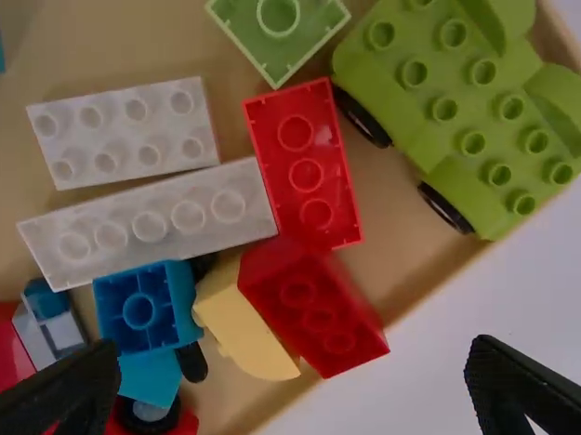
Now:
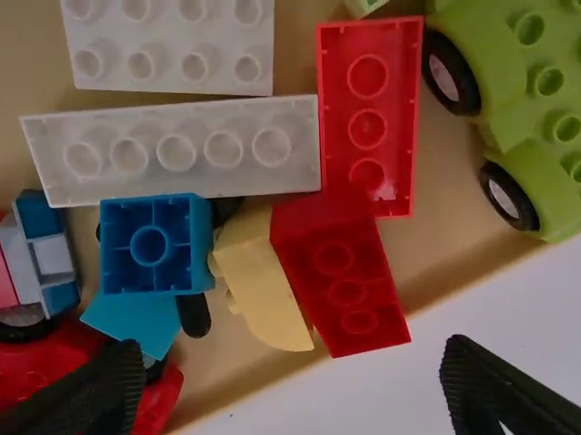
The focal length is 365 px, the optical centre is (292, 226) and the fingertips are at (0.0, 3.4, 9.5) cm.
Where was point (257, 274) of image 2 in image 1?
[235, 318]
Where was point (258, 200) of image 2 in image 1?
[229, 251]
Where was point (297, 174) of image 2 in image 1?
[255, 224]
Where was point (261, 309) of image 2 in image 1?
[246, 349]
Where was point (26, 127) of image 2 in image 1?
[22, 230]
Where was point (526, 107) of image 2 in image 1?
[434, 133]
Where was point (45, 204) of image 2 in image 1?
[48, 289]
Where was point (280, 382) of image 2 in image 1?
[284, 410]
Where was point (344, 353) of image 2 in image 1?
[333, 373]
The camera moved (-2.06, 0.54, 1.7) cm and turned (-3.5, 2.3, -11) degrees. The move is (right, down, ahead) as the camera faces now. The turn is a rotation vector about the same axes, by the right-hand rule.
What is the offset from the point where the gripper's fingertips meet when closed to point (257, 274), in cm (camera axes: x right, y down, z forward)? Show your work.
Match in image 1: (235, 318)
Lens distortion: small
Corrected for the turn = (235, 318) rotated by (3.5, -2.3, 11) degrees = (206, 282)
Shift in x = 206 - 257 = -51 px
Pixels from centre = 206 - 292 = -86 px
Depth = (focal length * move right - pixels from centre * move ahead) / shift = (365 * (-2.06) - (-86) * 1.7) / (-51) = (-751.9 - (-146.2)) / (-51) = -605.7 / (-51) = 11.9 cm
Right of the camera = (x - centre x) * depth / focal length = (257 - 292) * 11.9 / 365 = -1.1 cm
Down from the camera = (y - centre y) * depth / focal length = (274 - 226) * 11.9 / 365 = 1.6 cm
From the fingertips = (right, down, depth) - fingertips = (-1.1, 1.6, 11.9) - (0.0, 3.4, 9.5) = (-1.1, -1.8, 2.4) cm
Is that point where the fingertips would close? no
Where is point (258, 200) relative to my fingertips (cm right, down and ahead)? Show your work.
Match in image 1: (229, 251)
Lens distortion: small
Corrected for the turn = (229, 251) rotated by (3.5, -2.3, 11) degrees = (212, 215)
Shift in x = 212 - 258 = -46 px
Pixels from centre = 212 - 292 = -80 px
Depth = (focal length * move right - pixels from centre * move ahead) / shift = (365 * (-2.06) - (-80) * 1.7) / (-46) = (-751.9 - (-136)) / (-46) = -615.9 / (-46) = 13.4 cm
Right of the camera = (x - centre x) * depth / focal length = (258 - 292) * 13.4 / 365 = -1.2 cm
Down from the camera = (y - centre y) * depth / focal length = (200 - 226) * 13.4 / 365 = -1.0 cm
From the fingertips = (right, down, depth) - fingertips = (-1.2, -1.0, 13.4) - (0.0, 3.4, 9.5) = (-1.2, -4.4, 3.9) cm
Is that point where the fingertips would close? no
